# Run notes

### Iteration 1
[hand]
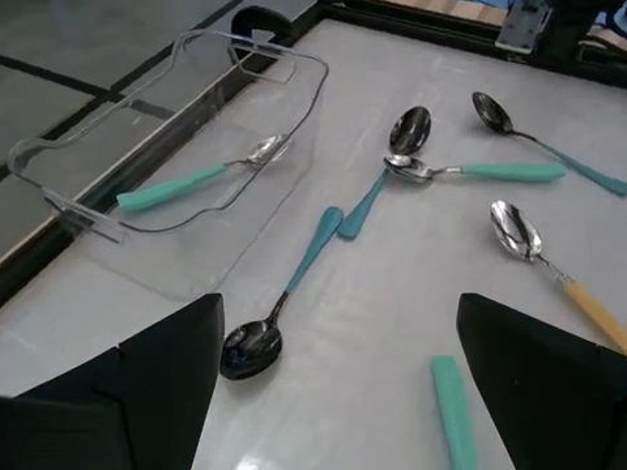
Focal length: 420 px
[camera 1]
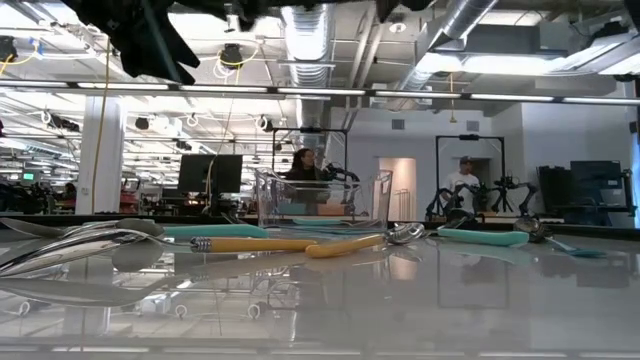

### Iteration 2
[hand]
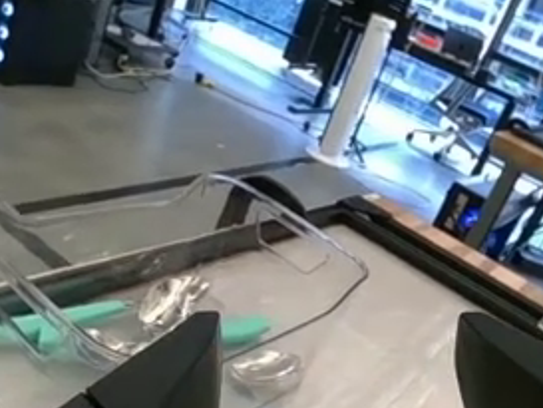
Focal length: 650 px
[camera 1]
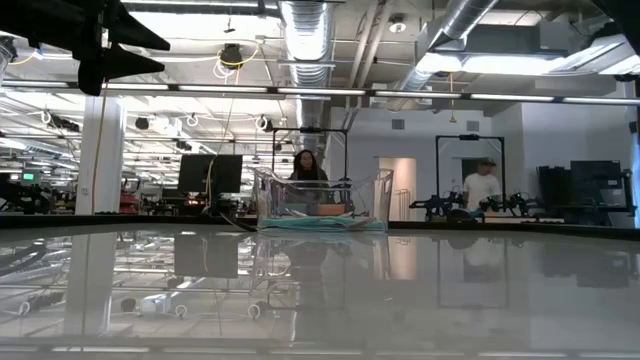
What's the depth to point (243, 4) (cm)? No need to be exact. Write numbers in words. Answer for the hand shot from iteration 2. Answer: Five hundred thirteen centimetres
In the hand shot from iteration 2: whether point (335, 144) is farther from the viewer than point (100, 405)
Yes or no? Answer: Yes
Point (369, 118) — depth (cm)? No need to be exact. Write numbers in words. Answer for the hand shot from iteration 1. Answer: Fifty-three centimetres
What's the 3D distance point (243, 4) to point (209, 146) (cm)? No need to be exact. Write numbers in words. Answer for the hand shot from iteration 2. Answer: Two hundred five centimetres
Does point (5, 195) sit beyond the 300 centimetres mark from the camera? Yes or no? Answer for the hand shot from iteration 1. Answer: No
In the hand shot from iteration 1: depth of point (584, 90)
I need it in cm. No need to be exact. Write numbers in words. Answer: Fifty-eight centimetres
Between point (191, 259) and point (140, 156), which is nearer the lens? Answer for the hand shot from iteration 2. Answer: Point (191, 259)
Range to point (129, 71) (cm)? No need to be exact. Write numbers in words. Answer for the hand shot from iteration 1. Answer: Two hundred fifteen centimetres
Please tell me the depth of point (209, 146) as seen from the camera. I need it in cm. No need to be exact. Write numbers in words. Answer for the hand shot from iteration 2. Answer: Three hundred fifty-two centimetres
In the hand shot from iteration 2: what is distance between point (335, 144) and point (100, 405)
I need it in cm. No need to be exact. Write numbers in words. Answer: Three hundred eighty-five centimetres
